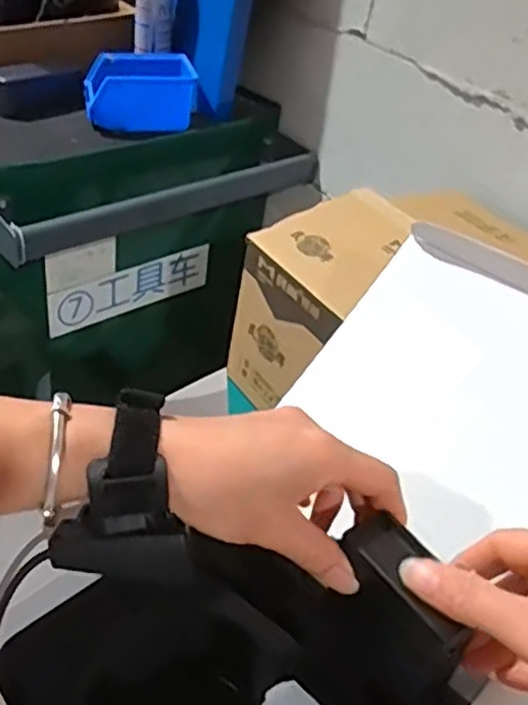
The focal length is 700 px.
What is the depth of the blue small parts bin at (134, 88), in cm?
93.5
